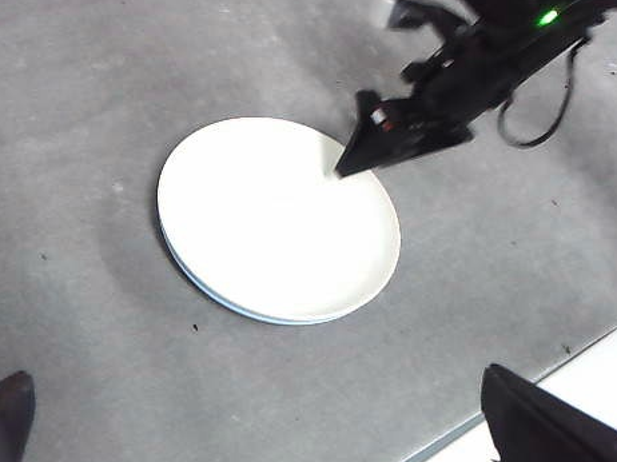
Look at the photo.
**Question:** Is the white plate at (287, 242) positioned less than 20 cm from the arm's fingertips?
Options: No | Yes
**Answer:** No

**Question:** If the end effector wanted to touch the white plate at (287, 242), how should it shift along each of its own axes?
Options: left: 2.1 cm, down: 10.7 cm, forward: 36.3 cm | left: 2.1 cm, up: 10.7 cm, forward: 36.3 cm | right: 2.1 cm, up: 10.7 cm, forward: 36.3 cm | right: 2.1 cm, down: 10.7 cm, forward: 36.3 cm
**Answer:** right: 2.1 cm, down: 10.7 cm, forward: 36.3 cm

